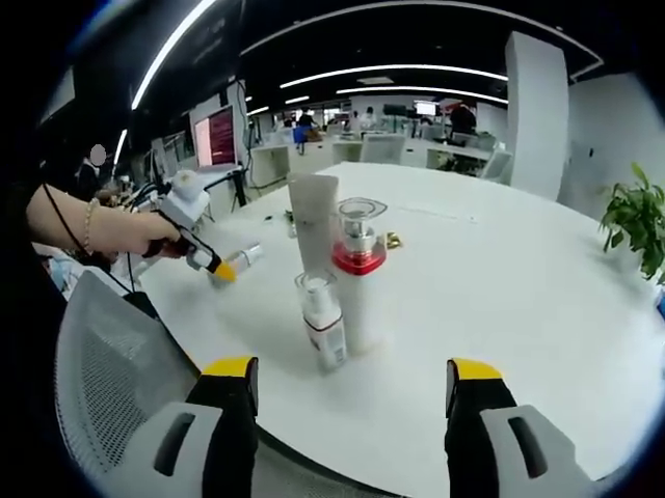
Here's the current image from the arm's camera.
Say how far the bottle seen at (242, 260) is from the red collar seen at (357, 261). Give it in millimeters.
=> approx. 293mm
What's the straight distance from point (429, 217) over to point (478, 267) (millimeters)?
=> approx. 216mm
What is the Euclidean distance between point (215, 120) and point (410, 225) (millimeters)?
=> approx. 801mm
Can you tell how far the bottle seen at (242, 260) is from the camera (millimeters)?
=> approx. 380mm
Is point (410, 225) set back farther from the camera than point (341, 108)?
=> nope
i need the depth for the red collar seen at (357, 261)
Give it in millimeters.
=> approx. 169mm
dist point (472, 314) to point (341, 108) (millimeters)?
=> approx. 6215mm
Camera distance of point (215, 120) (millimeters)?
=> approx. 606mm
